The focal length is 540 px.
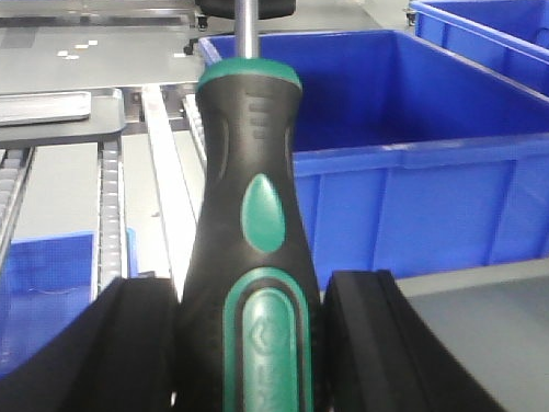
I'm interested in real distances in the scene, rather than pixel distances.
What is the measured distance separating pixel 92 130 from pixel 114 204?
0.761 ft

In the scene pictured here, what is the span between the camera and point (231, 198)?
0.110 meters

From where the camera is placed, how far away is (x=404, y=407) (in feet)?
0.248

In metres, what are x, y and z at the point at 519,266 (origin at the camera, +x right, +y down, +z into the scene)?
(0.264, 0.065, 0.601)

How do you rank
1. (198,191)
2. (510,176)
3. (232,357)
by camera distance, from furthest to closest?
(198,191)
(510,176)
(232,357)

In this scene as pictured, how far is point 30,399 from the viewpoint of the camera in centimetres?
7.1

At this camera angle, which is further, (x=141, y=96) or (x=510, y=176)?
(x=141, y=96)

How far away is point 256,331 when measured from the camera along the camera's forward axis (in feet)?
0.323

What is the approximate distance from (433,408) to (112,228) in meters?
0.654

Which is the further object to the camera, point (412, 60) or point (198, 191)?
point (412, 60)

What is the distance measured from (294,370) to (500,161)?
48.6 centimetres

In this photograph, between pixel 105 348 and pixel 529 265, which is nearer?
pixel 105 348

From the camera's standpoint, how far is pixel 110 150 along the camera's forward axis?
0.880 m

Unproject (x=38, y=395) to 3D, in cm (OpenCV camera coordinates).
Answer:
(-3.1, 2.5, 7.2)

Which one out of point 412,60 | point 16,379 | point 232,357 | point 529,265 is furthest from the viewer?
point 412,60

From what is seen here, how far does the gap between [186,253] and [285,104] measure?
475 millimetres

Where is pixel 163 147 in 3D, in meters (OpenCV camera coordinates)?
(-0.172, -0.092, 0.832)

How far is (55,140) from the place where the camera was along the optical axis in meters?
0.888

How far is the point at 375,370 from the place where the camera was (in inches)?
3.26

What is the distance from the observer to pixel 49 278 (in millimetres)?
1356

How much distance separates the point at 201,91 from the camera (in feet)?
0.400

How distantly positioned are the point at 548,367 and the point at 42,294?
46.73 inches
